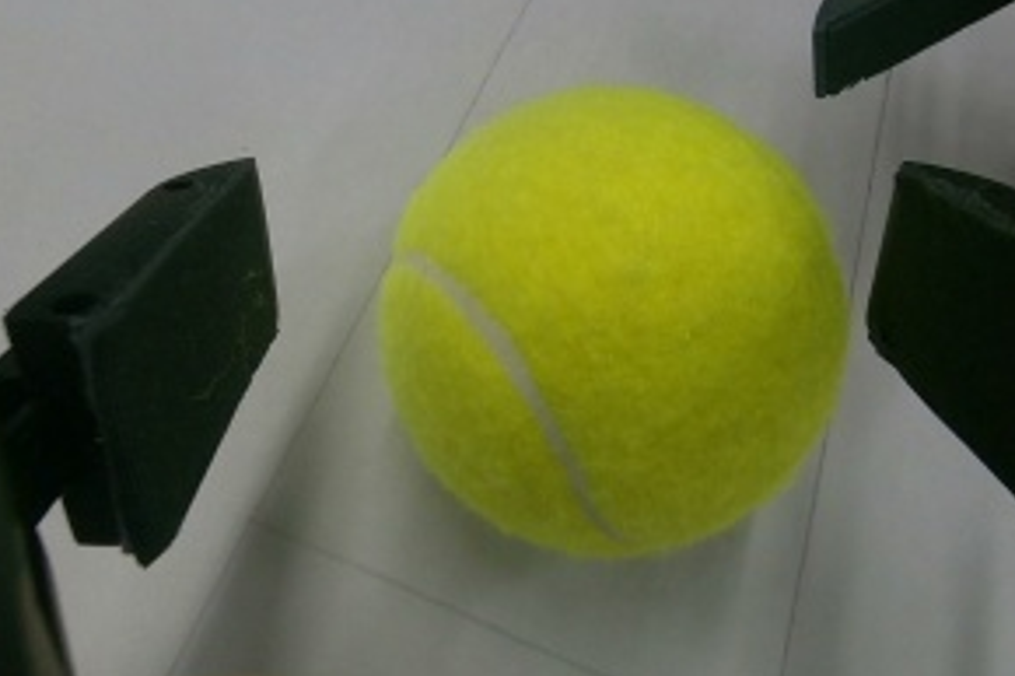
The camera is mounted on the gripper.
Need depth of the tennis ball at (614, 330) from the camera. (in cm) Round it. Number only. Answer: 8
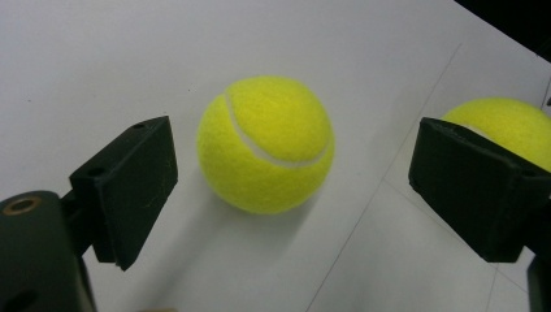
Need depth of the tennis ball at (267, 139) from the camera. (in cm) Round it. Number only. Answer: 11
